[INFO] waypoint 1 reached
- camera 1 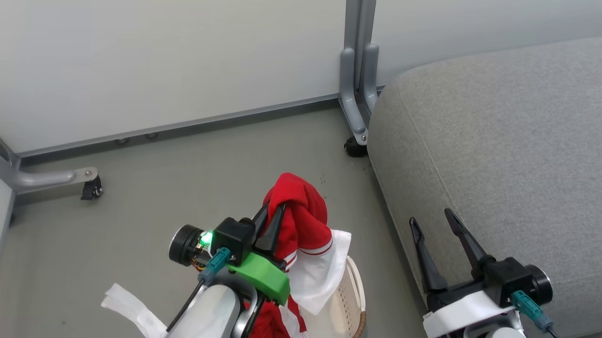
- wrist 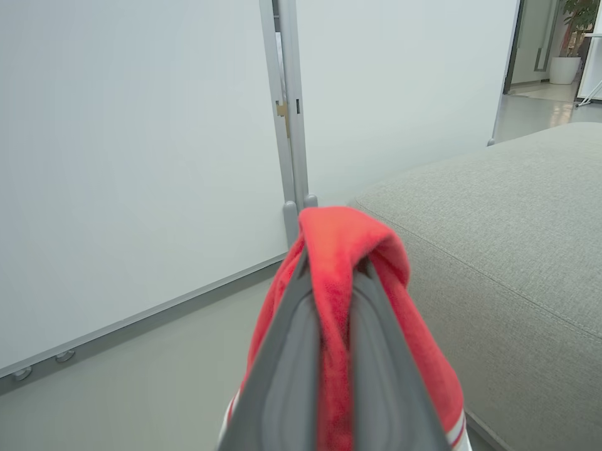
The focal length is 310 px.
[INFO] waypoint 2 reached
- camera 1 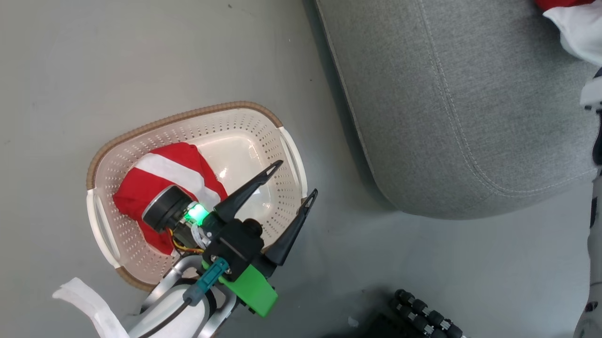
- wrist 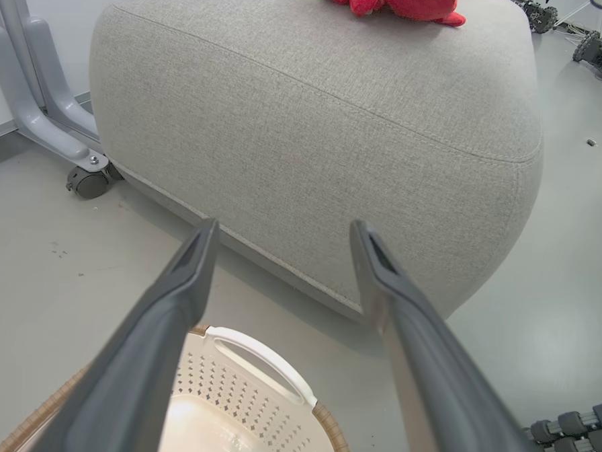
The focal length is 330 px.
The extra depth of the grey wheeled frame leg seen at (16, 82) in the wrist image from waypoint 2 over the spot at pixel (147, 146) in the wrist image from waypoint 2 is 9.1 cm.
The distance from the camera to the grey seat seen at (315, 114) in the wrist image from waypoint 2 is 30.2 cm.
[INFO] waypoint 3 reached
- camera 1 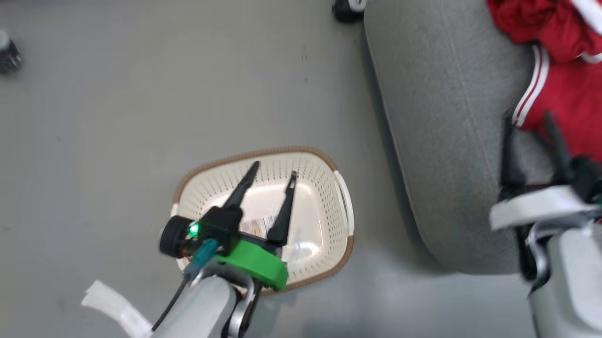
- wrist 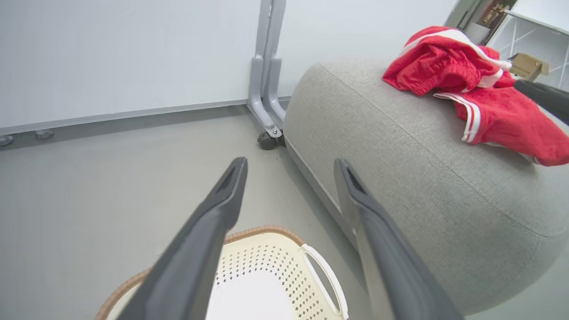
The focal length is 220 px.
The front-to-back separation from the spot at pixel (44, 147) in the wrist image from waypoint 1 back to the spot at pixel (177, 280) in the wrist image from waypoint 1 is 22.9 cm.
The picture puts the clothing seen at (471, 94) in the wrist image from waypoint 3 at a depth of 34.6 cm.
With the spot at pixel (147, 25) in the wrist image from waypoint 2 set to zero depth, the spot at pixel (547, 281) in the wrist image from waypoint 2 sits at 31.9 cm.
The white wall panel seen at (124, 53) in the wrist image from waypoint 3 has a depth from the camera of 50.8 cm.
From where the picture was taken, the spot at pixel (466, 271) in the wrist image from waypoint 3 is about 28.7 cm away.
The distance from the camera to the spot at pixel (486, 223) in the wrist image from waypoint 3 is 27.3 cm.
